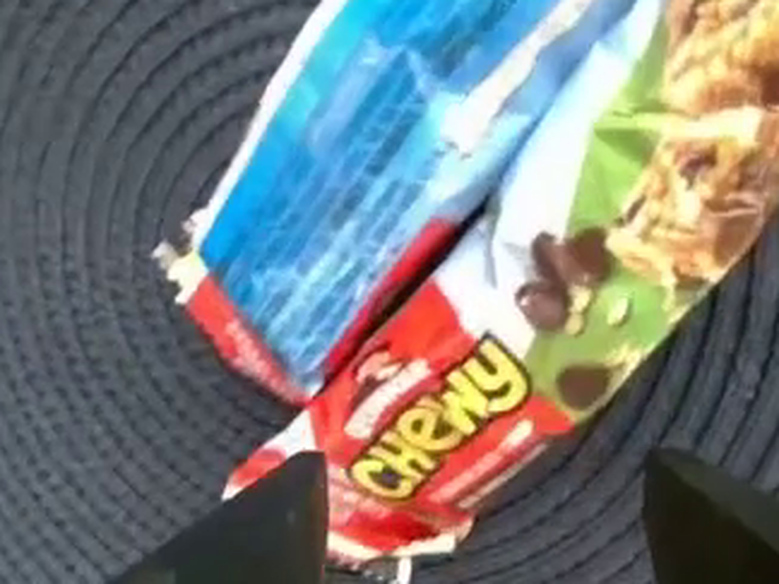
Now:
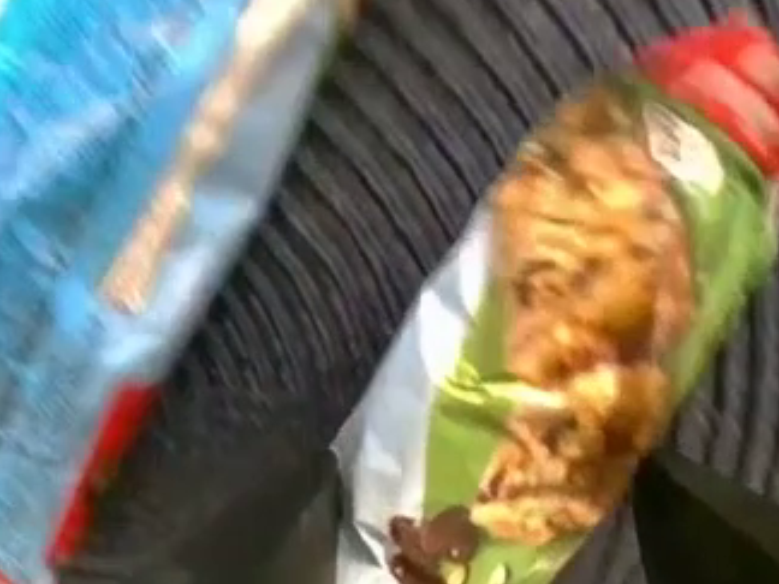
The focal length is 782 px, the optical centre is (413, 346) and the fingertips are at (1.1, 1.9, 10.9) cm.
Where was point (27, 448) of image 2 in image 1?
[349, 252]
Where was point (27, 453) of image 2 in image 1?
[347, 256]
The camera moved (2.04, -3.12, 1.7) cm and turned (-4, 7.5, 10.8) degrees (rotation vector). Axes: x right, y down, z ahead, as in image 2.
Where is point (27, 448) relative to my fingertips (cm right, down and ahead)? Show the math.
Same point in image 1: (349, 252)
Lens distortion: small
Without the rotation = (349, 252) rotated by (4, -7.5, -10.8) degrees = (221, 218)
Parallax in y = 218 - 448 = -230 px
Pixels from centre = 218 - 346 = -128 px
Depth = (focal length * move down - pixels from centre * move ahead) / parallax = (782 * (-3.12) - (-128) * 1.7) / (-230) = (-2439.84 - (-217.6)) / (-230) = -2222.24 / (-230) = 9.7 cm
Right of the camera = (x - centre x) * depth / focal length = (27 - 413) * 9.7 / 782 = -4.8 cm
Down from the camera = (y - centre y) * depth / focal length = (448 - 346) * 9.7 / 782 = 1.3 cm
From the fingertips = (right, down, depth) - fingertips = (-4.8, 1.3, 9.7) - (1.1, 1.9, 10.9) = (-5.9, -0.6, -1.2) cm
If I closed now, would that point be between the fingertips? no
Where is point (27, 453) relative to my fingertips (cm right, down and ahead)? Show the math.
Same point in image 1: (347, 256)
Lens distortion: small
Without the rotation = (347, 256) rotated by (4, -7.5, -10.8) degrees = (220, 222)
Parallax in y = 222 - 453 = -231 px
Pixels from centre = 222 - 346 = -124 px
Depth = (focal length * move down - pixels from centre * move ahead) / parallax = (782 * (-3.12) - (-124) * 1.7) / (-231) = (-2439.84 - (-210.8)) / (-231) = -2229.04 / (-231) = 9.6 cm
Right of the camera = (x - centre x) * depth / focal length = (27 - 413) * 9.6 / 782 = -4.7 cm
Down from the camera = (y - centre y) * depth / focal length = (453 - 346) * 9.6 / 782 = 1.3 cm
From the fingertips = (right, down, depth) - fingertips = (-4.7, 1.3, 9.6) - (1.1, 1.9, 10.9) = (-5.8, -0.6, -1.3) cm
If I closed now, would that point be between the fingertips? no
